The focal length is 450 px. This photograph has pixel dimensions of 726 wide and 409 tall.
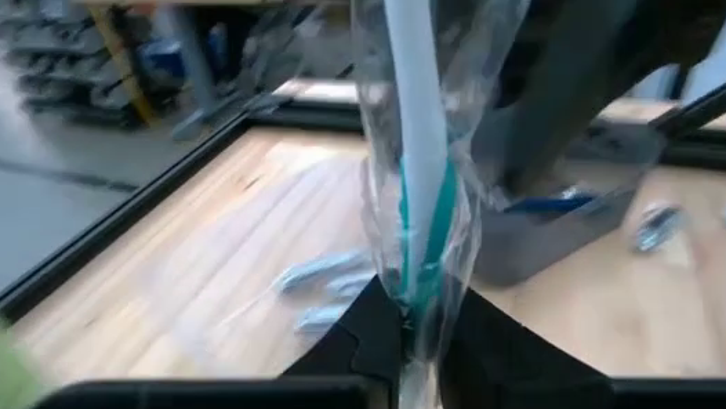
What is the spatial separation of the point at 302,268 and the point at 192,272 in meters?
0.110

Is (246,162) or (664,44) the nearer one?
(664,44)

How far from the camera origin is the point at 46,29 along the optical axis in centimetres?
267.7

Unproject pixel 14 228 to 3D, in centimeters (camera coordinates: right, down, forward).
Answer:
(-158.1, 11.1, 204.9)

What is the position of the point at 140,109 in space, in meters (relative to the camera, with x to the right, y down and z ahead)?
(-1.368, -0.579, 2.786)

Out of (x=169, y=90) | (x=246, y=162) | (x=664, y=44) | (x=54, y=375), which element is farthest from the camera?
(x=169, y=90)

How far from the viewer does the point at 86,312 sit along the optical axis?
373mm

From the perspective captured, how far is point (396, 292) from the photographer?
0.289 ft

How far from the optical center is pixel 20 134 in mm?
2905

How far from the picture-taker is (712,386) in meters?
0.034

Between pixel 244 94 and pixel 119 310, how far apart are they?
2.955 m

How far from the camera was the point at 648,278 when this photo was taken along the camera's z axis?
13.78 inches

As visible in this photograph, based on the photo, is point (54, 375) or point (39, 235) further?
point (39, 235)

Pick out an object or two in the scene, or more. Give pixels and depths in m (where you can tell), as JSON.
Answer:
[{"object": "white-and-teal toothbrush", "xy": [413, 172]}, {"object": "handle", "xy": [413, 289], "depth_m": 0.086}]

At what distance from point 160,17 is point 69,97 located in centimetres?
78.0

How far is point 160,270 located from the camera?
41.1cm

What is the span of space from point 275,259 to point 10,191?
8.541 feet

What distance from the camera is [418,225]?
8.6 cm
